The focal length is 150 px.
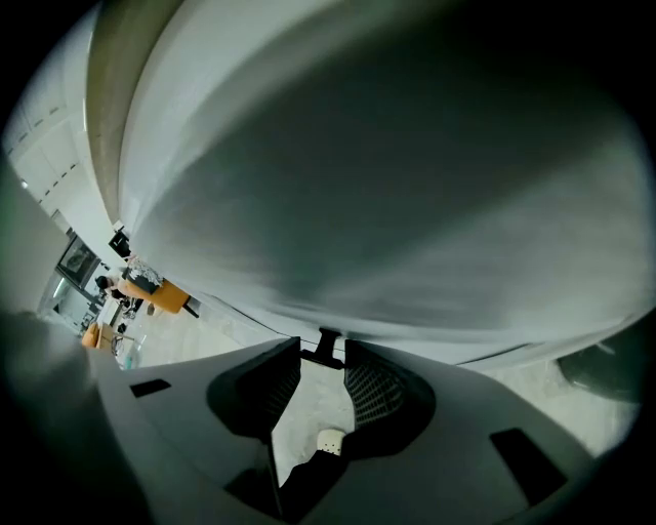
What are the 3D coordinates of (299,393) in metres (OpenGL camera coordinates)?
(-0.102, -0.504, -0.497)

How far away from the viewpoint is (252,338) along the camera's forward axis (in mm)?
702

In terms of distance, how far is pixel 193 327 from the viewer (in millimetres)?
858

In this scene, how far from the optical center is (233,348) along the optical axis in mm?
696

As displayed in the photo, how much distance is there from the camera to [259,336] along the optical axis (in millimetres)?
698

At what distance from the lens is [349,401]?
44.7 centimetres

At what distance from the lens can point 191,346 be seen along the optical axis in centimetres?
77.2

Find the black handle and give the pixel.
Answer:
(330, 339)

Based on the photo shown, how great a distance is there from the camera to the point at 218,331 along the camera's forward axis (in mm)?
783

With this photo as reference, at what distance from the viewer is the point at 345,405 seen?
17.35 inches
